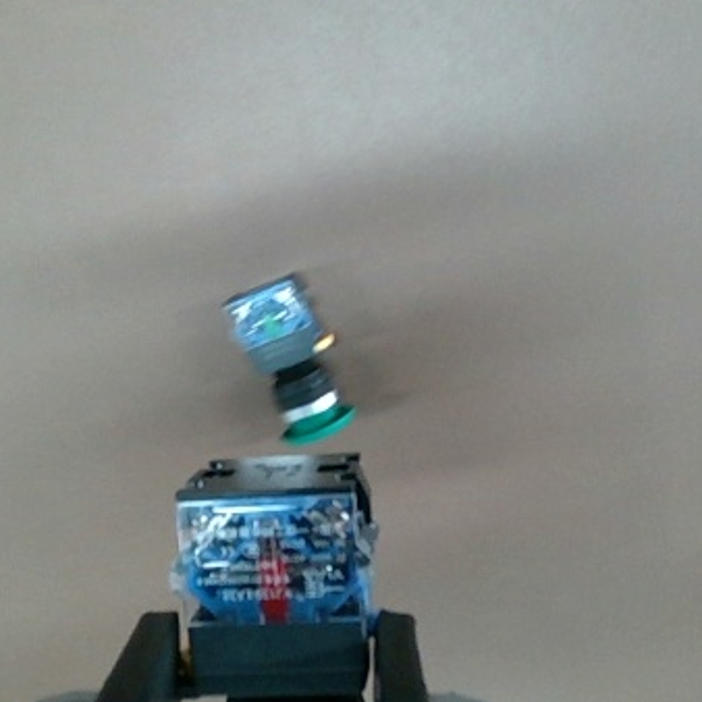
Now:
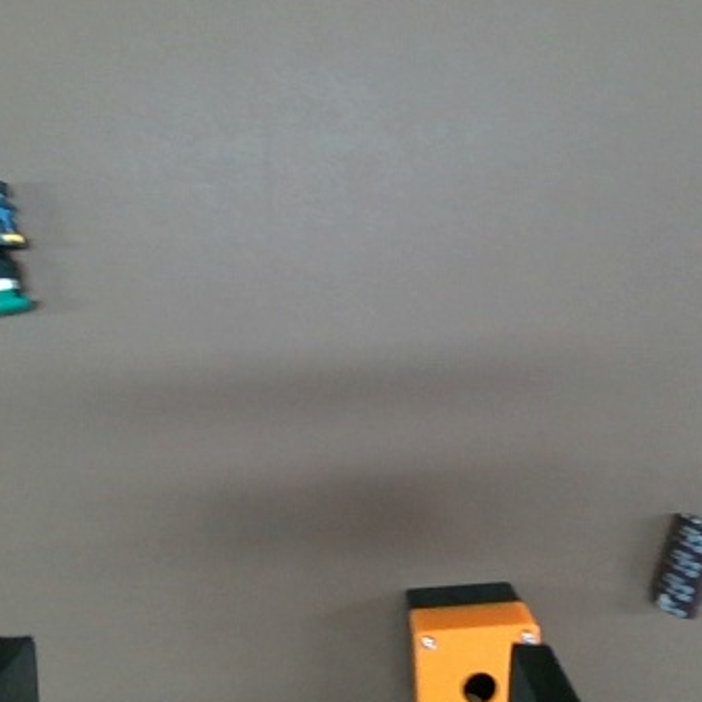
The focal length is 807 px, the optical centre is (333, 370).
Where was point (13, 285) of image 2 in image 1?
[331, 400]
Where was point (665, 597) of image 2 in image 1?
out of view
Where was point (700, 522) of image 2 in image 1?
out of view
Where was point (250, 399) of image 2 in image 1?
[622, 470]
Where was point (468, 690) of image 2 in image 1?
out of view
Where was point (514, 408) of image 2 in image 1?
out of view
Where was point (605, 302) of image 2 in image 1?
out of view
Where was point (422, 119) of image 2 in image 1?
out of view
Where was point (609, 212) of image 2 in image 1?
out of view
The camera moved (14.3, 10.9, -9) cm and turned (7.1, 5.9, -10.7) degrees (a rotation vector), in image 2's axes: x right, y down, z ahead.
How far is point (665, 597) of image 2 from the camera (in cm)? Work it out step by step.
Same point in image 1: out of view, so can't triangulate
Depth ≈ 51.8 cm
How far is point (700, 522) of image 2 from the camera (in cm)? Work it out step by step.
Same point in image 1: out of view, so can't triangulate
Depth ≈ 51.2 cm
